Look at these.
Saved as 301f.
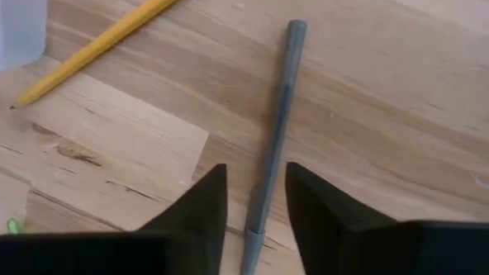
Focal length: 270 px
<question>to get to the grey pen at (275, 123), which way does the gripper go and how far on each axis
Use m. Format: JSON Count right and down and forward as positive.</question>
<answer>{"right_m": 0.011, "down_m": -0.011, "forward_m": 0.029}</answer>
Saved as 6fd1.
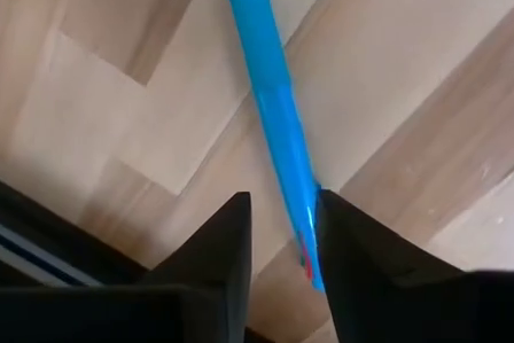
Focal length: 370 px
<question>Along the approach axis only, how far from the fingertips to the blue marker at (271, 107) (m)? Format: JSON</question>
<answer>{"value_m": 0.031}</answer>
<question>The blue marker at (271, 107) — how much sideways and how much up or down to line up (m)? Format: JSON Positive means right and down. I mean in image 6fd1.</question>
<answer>{"right_m": -0.002, "down_m": -0.021}</answer>
